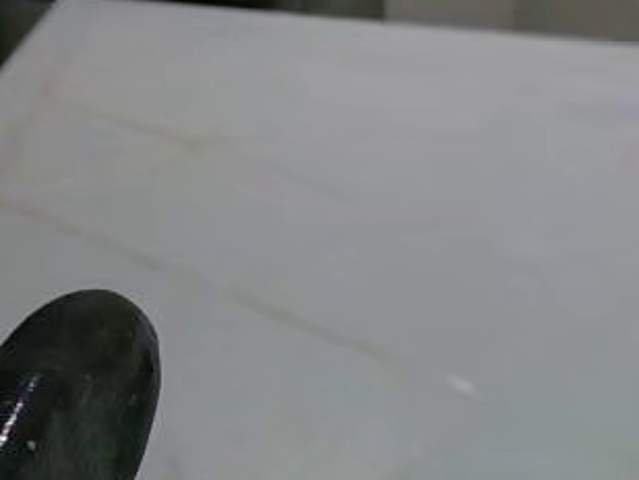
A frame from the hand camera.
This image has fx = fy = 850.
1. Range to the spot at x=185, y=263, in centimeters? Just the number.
33.6
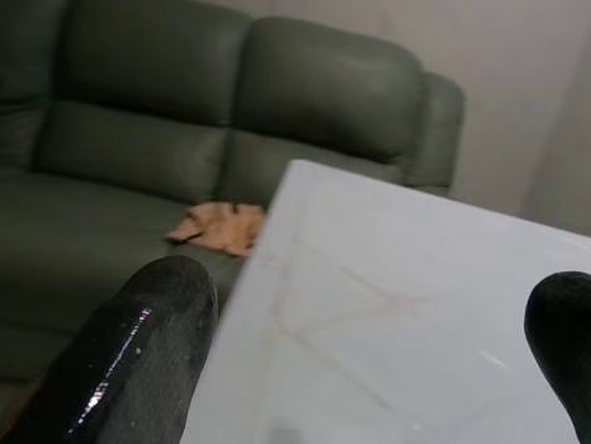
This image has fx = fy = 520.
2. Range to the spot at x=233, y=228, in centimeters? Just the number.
110.7
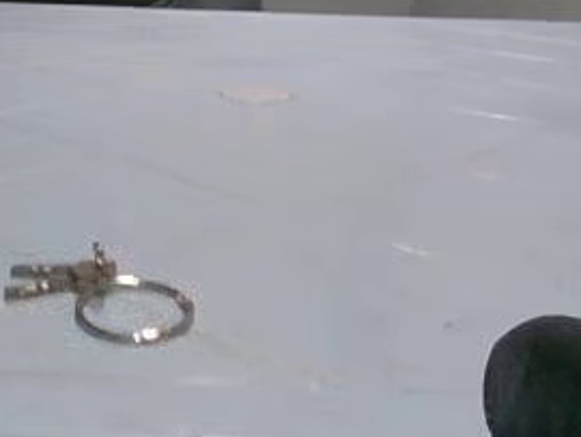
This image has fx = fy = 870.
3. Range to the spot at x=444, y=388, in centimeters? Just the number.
26.9
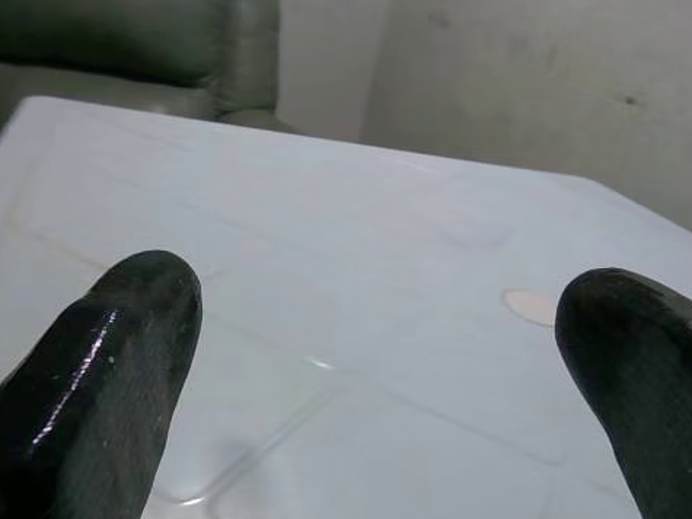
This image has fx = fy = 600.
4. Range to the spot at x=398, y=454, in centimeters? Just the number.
27.9
